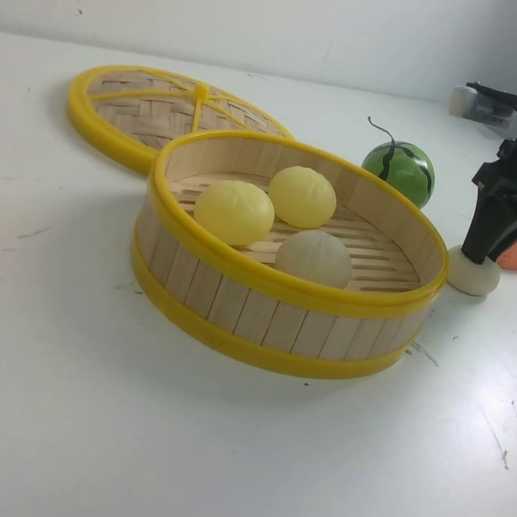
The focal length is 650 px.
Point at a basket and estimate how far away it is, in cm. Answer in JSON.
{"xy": [294, 287], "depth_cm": 37.9}
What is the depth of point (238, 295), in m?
0.384
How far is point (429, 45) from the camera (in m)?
1.073
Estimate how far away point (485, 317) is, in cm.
57.5
